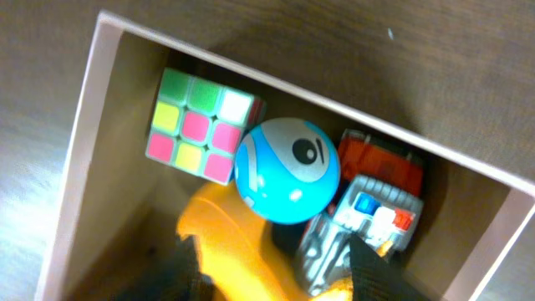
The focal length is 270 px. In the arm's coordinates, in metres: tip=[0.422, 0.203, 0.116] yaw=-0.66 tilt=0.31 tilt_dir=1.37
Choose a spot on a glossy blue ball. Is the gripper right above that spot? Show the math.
Glossy blue ball: pixel (287, 168)
Going straight down, the gripper lands at: (277, 206)
Offset right in the picture: about 0.005 m
Offset up in the picture: about 0.020 m
Picture right, in the arm's axes = (cos(yaw), sin(yaw)) = (cos(-0.66), sin(-0.66)) = (0.790, -0.613)
Picture up, in the arm's axes = (-sin(yaw), cos(yaw)) = (0.613, 0.790)
Move = offset right * picture right + offset up * picture up = 0.005 * (0.790, -0.613) + 0.020 * (0.613, 0.790) = (0.016, 0.013) m
Target = tip + move = (0.422, 0.203) + (0.016, 0.013) = (0.438, 0.216) m
Distance to move = sqrt(0.016^2 + 0.013^2) = 0.021 m
Lined up (within 0.02 m)? 0.021 >= 0.02, so no
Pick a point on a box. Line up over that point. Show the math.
Box: pixel (127, 193)
Going straight down, the gripper lands at: (277, 206)
Offset right in the picture: about -0.108 m
Offset up in the picture: about -0.009 m (measured parallel to the ground, though from here the point appears above the landing spot)
Picture right, in the arm's axes = (cos(yaw), sin(yaw)) = (cos(-0.66), sin(-0.66)) = (0.790, -0.613)
Picture up, in the arm's axes = (-sin(yaw), cos(yaw)) = (0.613, 0.790)
Move = offset right * picture right + offset up * picture up = -0.108 * (0.790, -0.613) + (-0.009) * (0.613, 0.790) = (-0.091, 0.059) m
Target = tip + move = (0.422, 0.203) + (-0.091, 0.059) = (0.331, 0.262) m
Distance to move = sqrt((-0.091)^2 + 0.059^2) = 0.108 m
Already lined up (within 0.02 m)? 0.108 >= 0.02, so no
